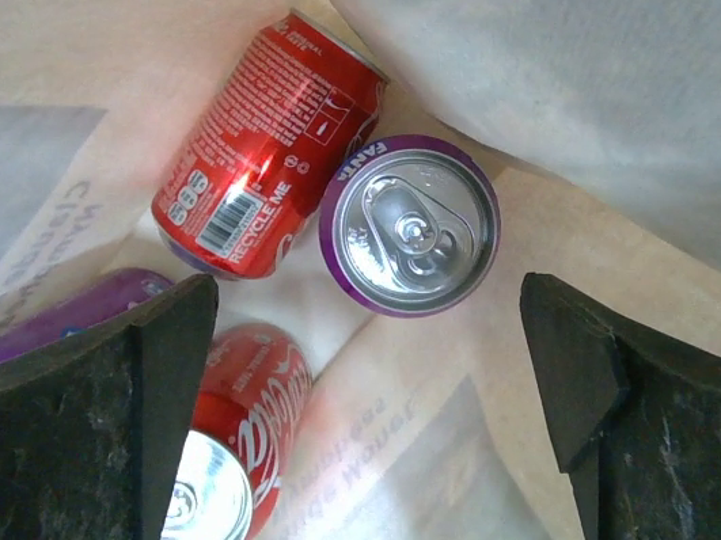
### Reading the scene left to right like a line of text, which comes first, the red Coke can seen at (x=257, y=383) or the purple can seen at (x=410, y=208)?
the red Coke can

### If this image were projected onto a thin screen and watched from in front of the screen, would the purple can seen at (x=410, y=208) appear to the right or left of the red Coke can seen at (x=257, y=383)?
right

